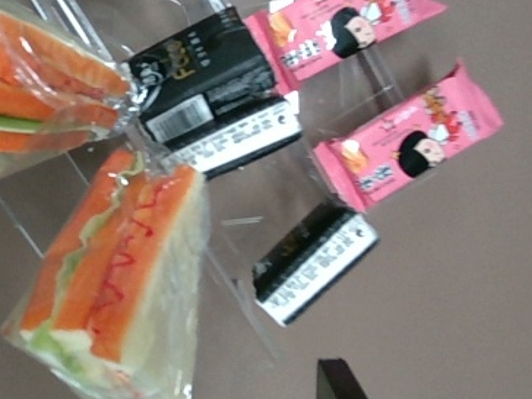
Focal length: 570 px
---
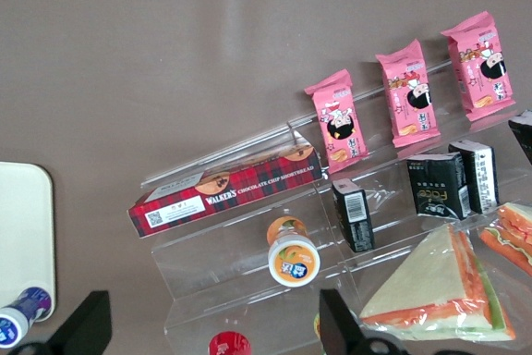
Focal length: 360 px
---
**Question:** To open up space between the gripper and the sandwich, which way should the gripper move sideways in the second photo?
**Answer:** left

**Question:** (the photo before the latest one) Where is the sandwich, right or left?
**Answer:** left

